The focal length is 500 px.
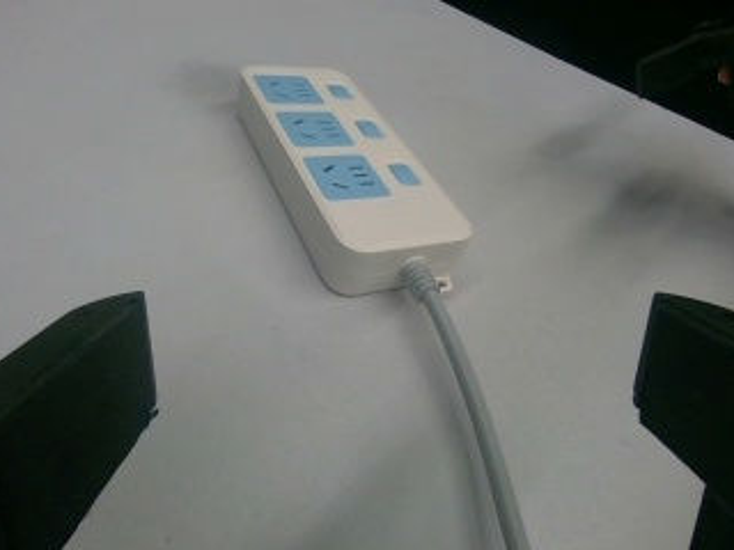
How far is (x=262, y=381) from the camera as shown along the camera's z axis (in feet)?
0.595

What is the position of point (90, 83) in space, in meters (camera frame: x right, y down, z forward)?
(-0.167, -0.115, 0.292)

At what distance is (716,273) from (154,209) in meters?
0.333

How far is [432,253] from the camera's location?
0.222m

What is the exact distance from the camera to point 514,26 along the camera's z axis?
66.9 cm

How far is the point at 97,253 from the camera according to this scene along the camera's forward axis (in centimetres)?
20.4

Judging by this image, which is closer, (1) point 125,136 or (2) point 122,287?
(2) point 122,287

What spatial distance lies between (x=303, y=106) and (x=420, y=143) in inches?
3.81

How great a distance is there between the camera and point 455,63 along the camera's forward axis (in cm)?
46.9

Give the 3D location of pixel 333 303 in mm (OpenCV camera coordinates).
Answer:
(-15, 13, 217)

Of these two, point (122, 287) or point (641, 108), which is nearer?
point (122, 287)

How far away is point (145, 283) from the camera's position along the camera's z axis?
7.85 inches

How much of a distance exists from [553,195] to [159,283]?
0.842 ft

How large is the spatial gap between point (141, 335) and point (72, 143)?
0.719 feet

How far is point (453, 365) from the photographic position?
0.644ft

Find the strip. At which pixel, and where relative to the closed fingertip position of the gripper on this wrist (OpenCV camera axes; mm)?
(349, 173), offset (-14, -57, 126)

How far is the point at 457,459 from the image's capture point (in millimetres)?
179

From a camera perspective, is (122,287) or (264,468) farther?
(122,287)
